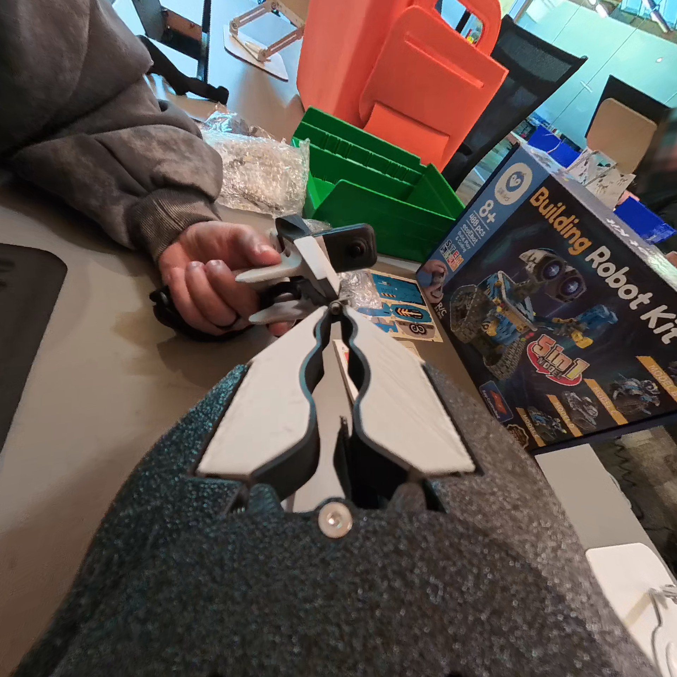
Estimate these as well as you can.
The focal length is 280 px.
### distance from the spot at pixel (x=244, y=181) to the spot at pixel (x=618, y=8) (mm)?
Close to 5787 mm.

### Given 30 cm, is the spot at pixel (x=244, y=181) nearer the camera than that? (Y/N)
N

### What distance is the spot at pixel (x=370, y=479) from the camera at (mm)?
That's 74 mm.

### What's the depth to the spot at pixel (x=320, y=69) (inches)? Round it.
Its depth is about 23 in.

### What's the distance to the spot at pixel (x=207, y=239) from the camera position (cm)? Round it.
24 cm.

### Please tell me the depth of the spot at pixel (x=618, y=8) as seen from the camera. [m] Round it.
Around 3.32 m.

